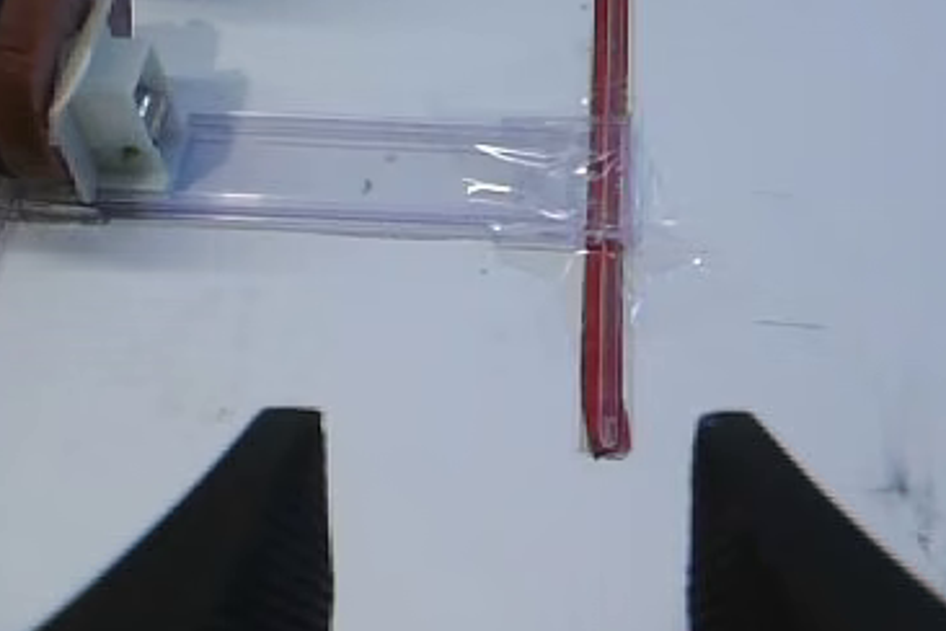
lateral correction for the red strip at (606,228) ... right
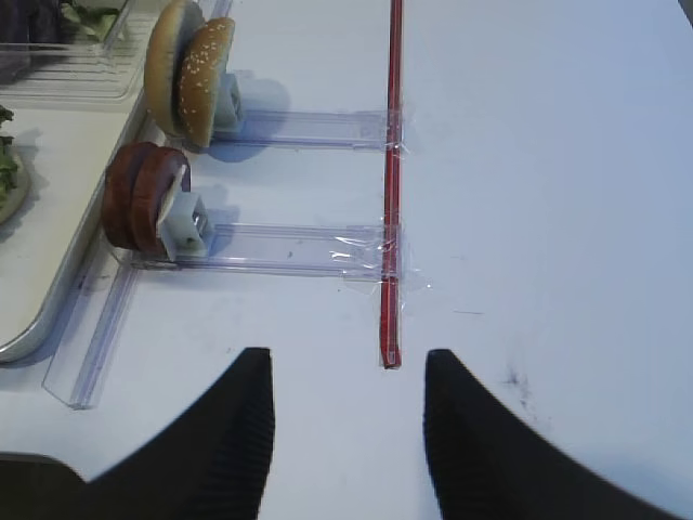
lateral correction for the meat patties at (147,203) ... left
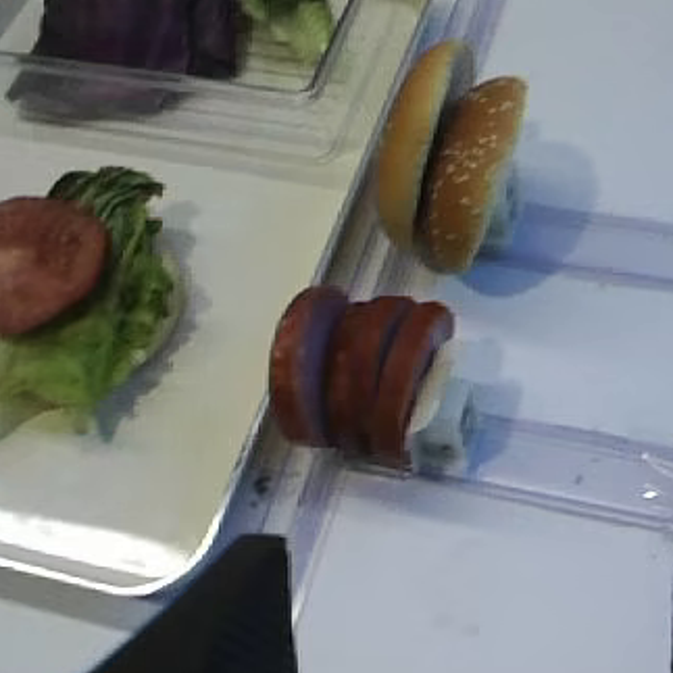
lateral correction for the meat patties at (361,369) ... left
